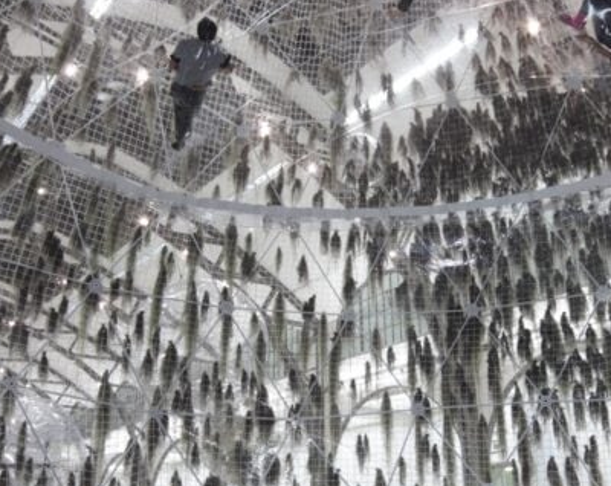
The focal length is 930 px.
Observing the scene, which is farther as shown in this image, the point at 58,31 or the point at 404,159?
the point at 404,159

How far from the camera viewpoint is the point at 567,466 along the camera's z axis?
13361 millimetres

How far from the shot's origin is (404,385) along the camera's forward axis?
14.5m

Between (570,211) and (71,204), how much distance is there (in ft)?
24.2

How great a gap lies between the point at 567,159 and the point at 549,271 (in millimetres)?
1750

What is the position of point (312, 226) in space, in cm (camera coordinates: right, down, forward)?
(12, -26, 1488)

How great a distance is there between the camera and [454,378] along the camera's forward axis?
14.3m

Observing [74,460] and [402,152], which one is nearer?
[74,460]

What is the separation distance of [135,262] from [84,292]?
3.08ft

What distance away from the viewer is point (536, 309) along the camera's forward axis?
14284 mm

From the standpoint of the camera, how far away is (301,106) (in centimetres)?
1462

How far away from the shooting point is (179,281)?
14.0m

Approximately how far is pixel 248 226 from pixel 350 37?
3.33m

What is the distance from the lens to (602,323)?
13.7 metres

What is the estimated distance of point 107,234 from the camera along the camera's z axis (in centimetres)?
1336

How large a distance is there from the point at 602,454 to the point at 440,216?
14.4 ft

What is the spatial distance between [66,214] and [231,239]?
2.72 m

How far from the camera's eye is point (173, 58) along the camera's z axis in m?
11.2

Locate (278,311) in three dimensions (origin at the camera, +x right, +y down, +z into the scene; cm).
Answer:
(-42, 108, 1470)

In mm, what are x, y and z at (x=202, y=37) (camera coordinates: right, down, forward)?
(-1243, -2488, 11356)
